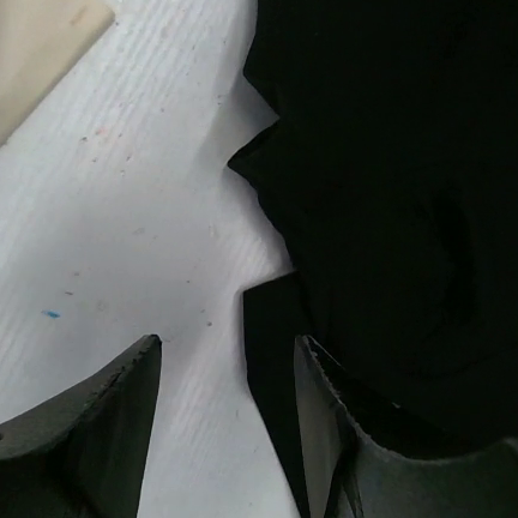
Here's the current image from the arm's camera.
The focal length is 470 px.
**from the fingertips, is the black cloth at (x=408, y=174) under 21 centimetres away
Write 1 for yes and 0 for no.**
1

